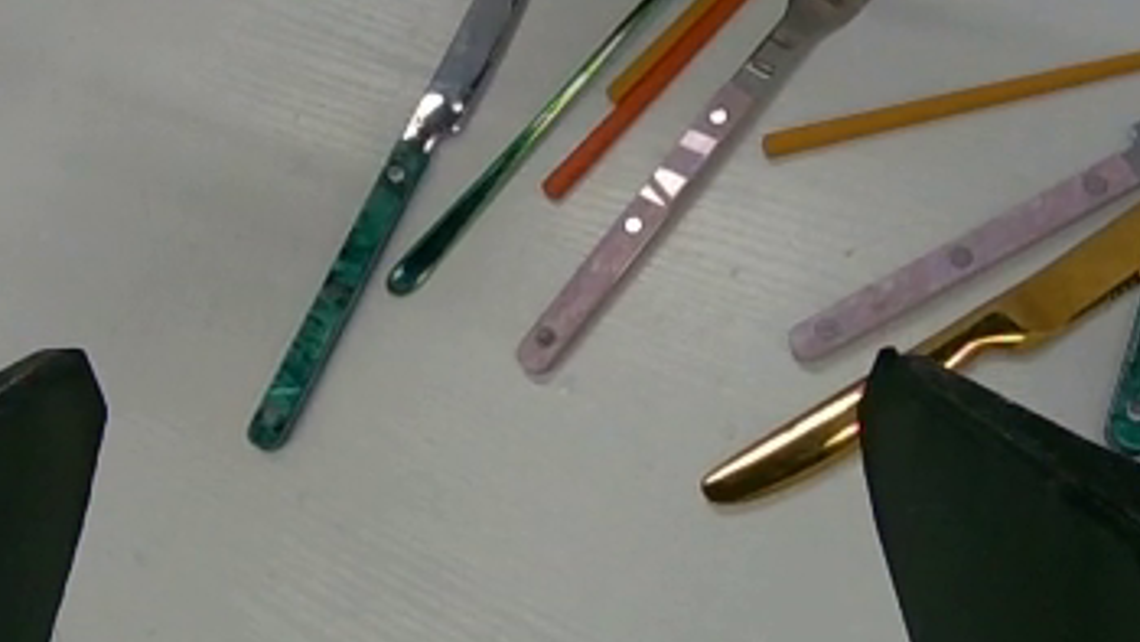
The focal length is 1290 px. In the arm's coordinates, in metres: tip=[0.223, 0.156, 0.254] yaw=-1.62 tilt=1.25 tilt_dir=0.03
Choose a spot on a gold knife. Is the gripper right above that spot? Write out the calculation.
Gold knife: pixel (1092, 278)
Spot straight below the gripper: (692, 589)
Gap right in the image ≈ 0.122 m
Gap up in the image ≈ 0.083 m
Image right, in the arm's axes = (cos(yaw), sin(yaw)) = (cos(-1.62), sin(-1.62)) = (-0.049, -0.999)
Image up, in the arm's axes = (-sin(yaw), cos(yaw)) = (0.999, -0.049)
Move = gap right × image right + gap up × image up = 0.122 × (-0.049, -0.999) + 0.083 × (0.999, -0.049) = (0.077, -0.126) m
Target = tip + move = (0.223, 0.156) + (0.077, -0.126) = (0.300, 0.030) m
Length of the move = √(0.077² + (-0.126)²) = 0.148 m
Lined up (within 0.02 m)? 0.148 ≥ 0.02, so no
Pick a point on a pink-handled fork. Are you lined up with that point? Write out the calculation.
Pink-handled fork: pixel (711, 125)
Spot straight below the gripper: (692, 589)
Gap right in the image ≈ 0.016 m
Gap up in the image ≈ 0.144 m
Image right, in the arm's axes = (cos(yaw), sin(yaw)) = (cos(-1.62), sin(-1.62)) = (-0.049, -0.999)
Image up, in the arm's axes = (-sin(yaw), cos(yaw)) = (0.999, -0.049)
Move = gap right × image right + gap up × image up = 0.016 × (-0.049, -0.999) + 0.144 × (0.999, -0.049) = (0.143, -0.023) m
Target = tip + move = (0.223, 0.156) + (0.143, -0.023) = (0.366, 0.133) m
Length of the move = √(0.143² + (-0.023)²) = 0.145 m
Lined up (within 0.02 m)? 0.145 ≥ 0.02, so no
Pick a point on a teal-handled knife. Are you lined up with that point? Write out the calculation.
Teal-handled knife: pixel (385, 210)
Spot straight below the gripper: (692, 589)
Gap right in the image ≈ -0.095 m
Gap up in the image ≈ 0.126 m
Image right, in the arm's axes = (cos(yaw), sin(yaw)) = (cos(-1.62), sin(-1.62)) = (-0.049, -0.999)
Image up, in the arm's axes = (-sin(yaw), cos(yaw)) = (0.999, -0.049)
Move = gap right × image right + gap up × image up = -0.095 × (-0.049, -0.999) + 0.126 × (0.999, -0.049) = (0.131, 0.089) m
Target = tip + move = (0.223, 0.156) + (0.131, 0.089) = (0.354, 0.245) m
Length of the move = √(0.131² + 0.089²) = 0.158 m
Lined up (within 0.02 m)? 0.158 ≥ 0.02, so no
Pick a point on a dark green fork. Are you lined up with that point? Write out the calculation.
Dark green fork: pixel (581, 92)
Spot straight below the gripper: (692, 589)
Gap right in the image ≈ -0.027 m
Gap up in the image ≈ 0.165 m
Image right, in the arm's axes = (cos(yaw), sin(yaw)) = (cos(-1.62), sin(-1.62)) = (-0.049, -0.999)
Image up, in the arm's axes = (-sin(yaw), cos(yaw)) = (0.999, -0.049)
Move = gap right × image right + gap up × image up = -0.027 × (-0.049, -0.999) + 0.165 × (0.999, -0.049) = (0.166, 0.019) m
Target = tip + move = (0.223, 0.156) + (0.166, 0.019) = (0.389, 0.175) m
Length of the move = √(0.166² + 0.019²) = 0.167 m
Lined up (within 0.02 m)? 0.167 ≥ 0.02, so no
